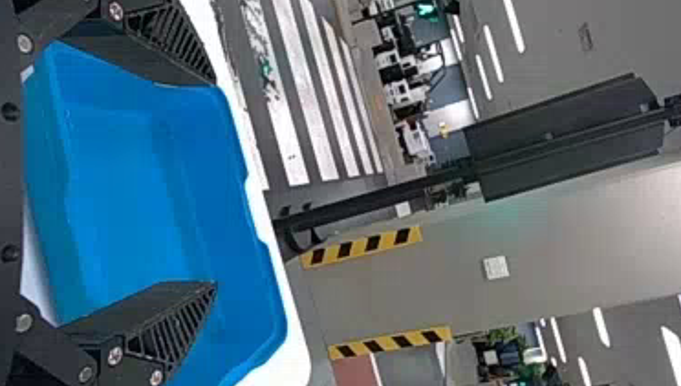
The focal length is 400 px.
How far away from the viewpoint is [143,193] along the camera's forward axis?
1.435 feet

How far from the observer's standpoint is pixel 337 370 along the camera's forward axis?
8.772ft

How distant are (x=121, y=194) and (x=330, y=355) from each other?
96.89 inches

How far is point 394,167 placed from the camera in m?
7.34

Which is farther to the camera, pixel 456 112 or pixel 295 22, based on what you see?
pixel 456 112

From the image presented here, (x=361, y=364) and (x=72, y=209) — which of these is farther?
(x=361, y=364)

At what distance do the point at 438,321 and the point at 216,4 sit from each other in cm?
237.3

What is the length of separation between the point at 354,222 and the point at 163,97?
3700mm

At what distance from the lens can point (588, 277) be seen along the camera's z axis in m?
2.17

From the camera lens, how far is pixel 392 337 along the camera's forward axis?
2.50 m

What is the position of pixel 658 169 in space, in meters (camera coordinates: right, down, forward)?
(1.709, -0.128, 2.051)

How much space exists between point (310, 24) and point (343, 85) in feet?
3.62

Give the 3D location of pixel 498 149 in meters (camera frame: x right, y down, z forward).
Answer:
(0.651, -0.181, 1.603)

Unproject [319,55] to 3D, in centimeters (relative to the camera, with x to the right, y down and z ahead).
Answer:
(-24.3, -161.0, 461.3)

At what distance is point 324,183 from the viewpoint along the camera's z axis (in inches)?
140.14

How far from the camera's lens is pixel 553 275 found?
2.22 m

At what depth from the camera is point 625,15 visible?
9.976 feet

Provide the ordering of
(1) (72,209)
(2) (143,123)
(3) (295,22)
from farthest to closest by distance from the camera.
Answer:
(3) (295,22)
(2) (143,123)
(1) (72,209)

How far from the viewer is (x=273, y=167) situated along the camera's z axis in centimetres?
260.6

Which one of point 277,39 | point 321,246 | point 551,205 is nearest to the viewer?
point 551,205

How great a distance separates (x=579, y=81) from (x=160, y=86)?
488.6 centimetres

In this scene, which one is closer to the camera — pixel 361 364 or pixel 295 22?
pixel 361 364

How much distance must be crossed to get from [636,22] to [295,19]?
9.889ft
